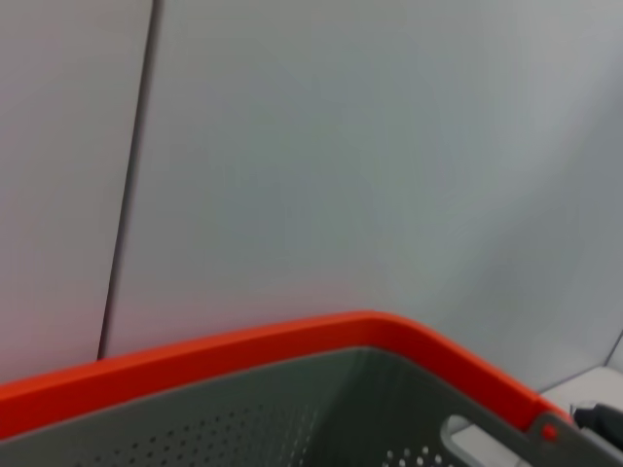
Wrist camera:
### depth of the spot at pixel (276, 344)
33.8 cm

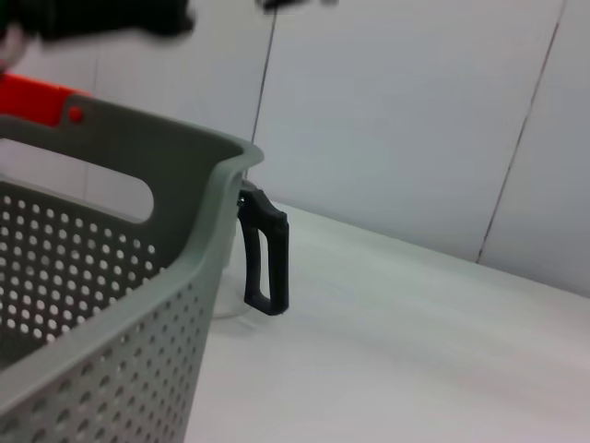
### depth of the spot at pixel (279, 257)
47.3 cm

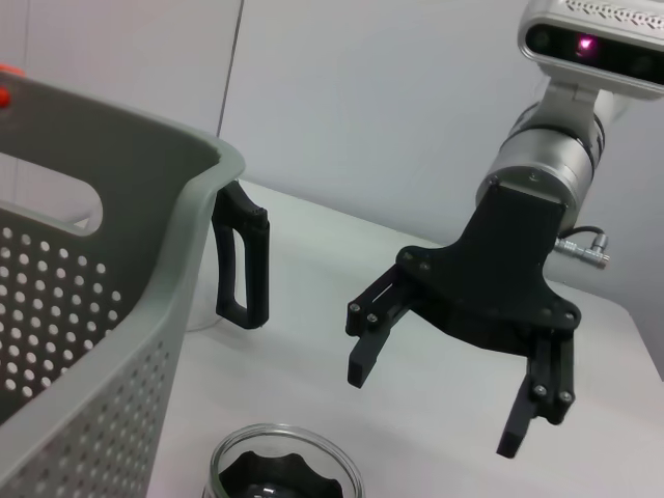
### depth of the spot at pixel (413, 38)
77.6 cm

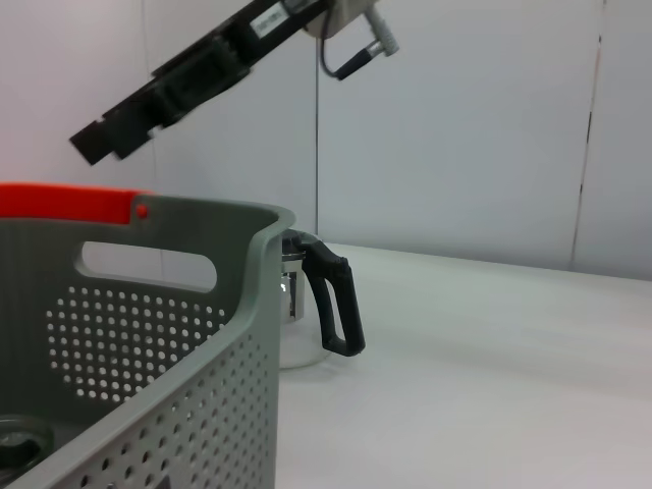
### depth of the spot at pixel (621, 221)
84.8 cm

